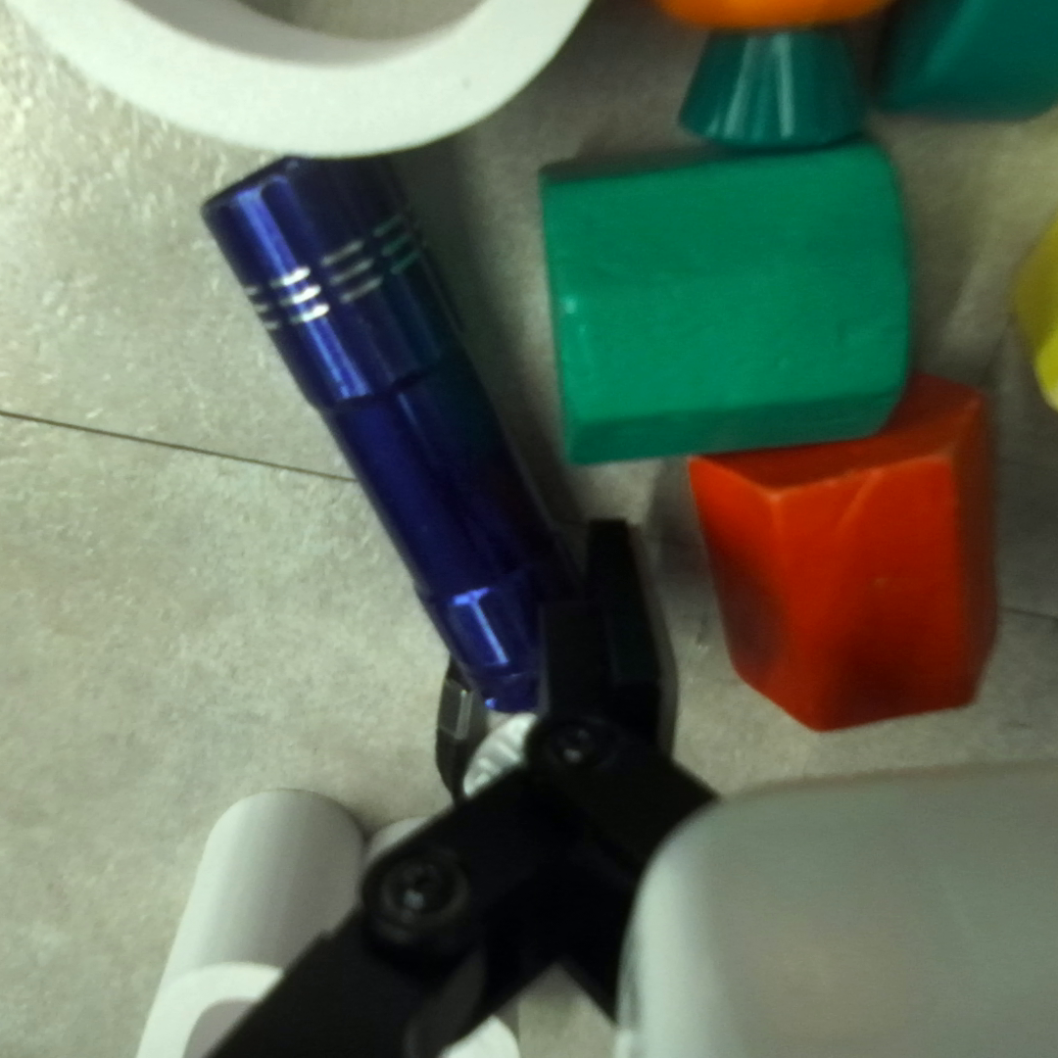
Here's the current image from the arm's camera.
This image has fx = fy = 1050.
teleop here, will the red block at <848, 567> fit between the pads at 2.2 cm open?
no
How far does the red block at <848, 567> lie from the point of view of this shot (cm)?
13.7 cm
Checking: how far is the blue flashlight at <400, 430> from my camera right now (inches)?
5.6 in
